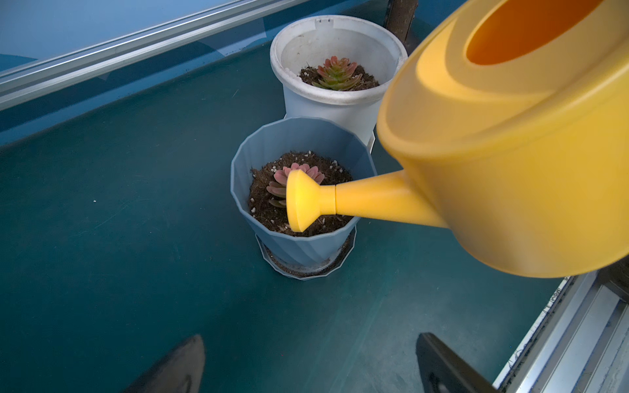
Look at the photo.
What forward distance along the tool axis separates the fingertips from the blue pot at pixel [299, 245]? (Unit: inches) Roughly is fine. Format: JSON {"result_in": 4}
